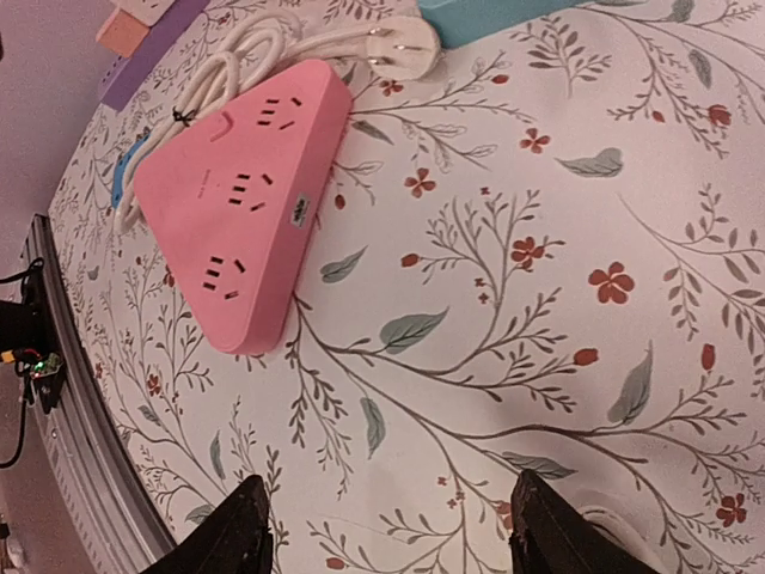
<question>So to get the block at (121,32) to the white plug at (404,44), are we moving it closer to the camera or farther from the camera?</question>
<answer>closer</answer>
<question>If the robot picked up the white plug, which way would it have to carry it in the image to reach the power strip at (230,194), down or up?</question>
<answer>down</answer>
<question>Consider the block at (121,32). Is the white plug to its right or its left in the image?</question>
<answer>right</answer>
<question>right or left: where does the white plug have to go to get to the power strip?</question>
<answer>left</answer>
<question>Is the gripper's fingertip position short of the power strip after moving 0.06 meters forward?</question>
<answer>yes</answer>
